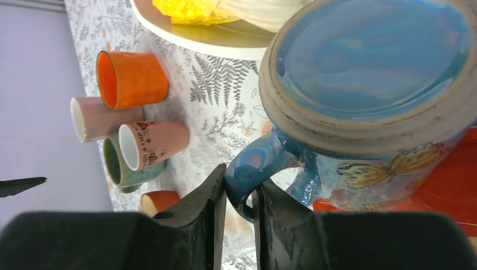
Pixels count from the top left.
(1) With x increasing rightward, is the step dx from the image centre to the mug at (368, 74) positive?
Solution: Yes.
(2) With x growing to the right, is centre_x minus the mug's x less than zero?
Solution: Yes.
